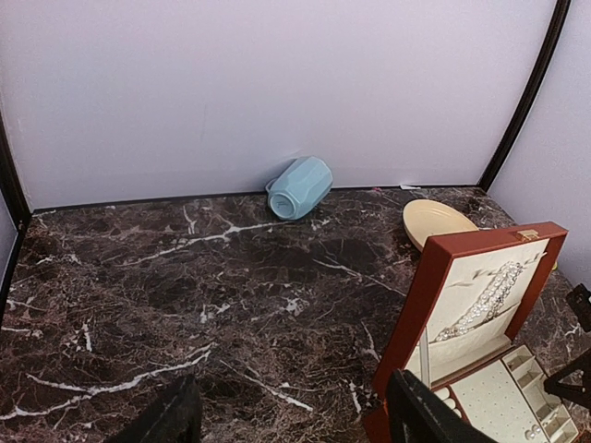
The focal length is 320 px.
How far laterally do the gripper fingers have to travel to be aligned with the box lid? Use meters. Right by 0.17 m
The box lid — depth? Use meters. ~0.26 m
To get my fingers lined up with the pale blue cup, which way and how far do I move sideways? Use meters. Right by 0.01 m
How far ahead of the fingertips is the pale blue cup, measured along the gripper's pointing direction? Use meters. ~0.41 m
